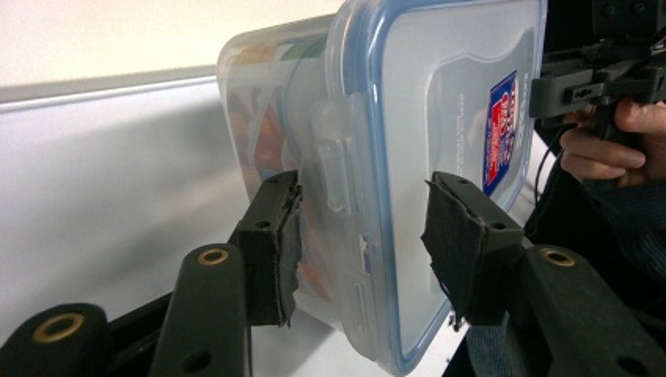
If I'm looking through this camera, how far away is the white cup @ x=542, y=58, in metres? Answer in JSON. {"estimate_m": null}
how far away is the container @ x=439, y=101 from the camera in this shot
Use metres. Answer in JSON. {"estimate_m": 0.12}
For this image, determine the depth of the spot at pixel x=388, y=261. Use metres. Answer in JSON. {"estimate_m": 0.10}
